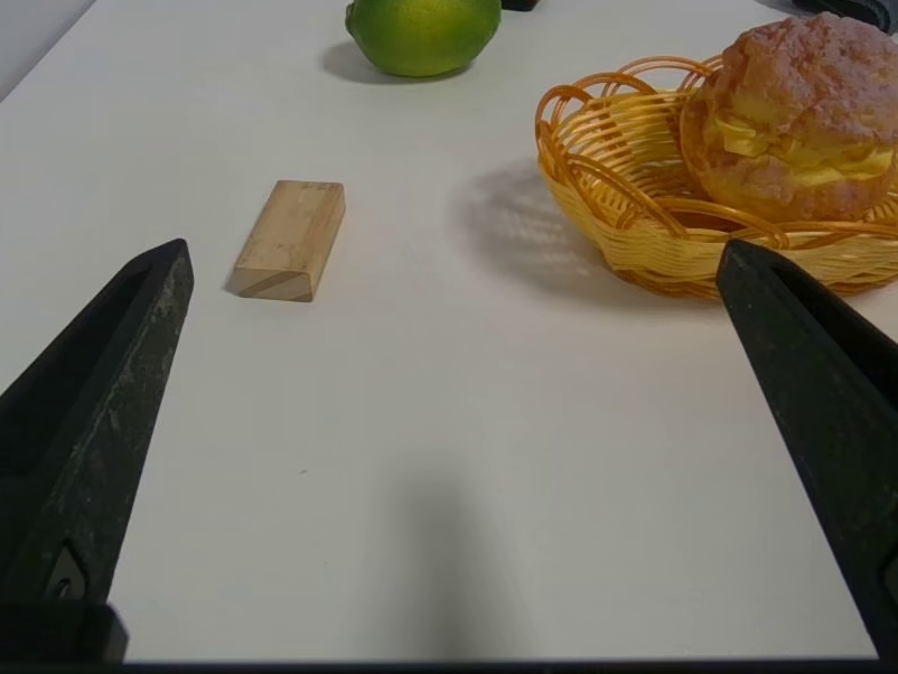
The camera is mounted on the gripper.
Does the wooden block at pixel (279, 267) come in wider than 3 inches? (yes/no)
no
To get to the basket at pixel (607, 118) in this view, which way must the bun slide, left or right?
left
in this photo, which way does the bun have to slide to end up at the wooden block at pixel (279, 267): right or left?
left
Vertically in the frame, which direction is the bun from the wooden block at pixel (279, 267): down or up?
up
To get to the basket at pixel (607, 118), does the wooden block at pixel (279, 267) need to travel up or down in the frame?
up
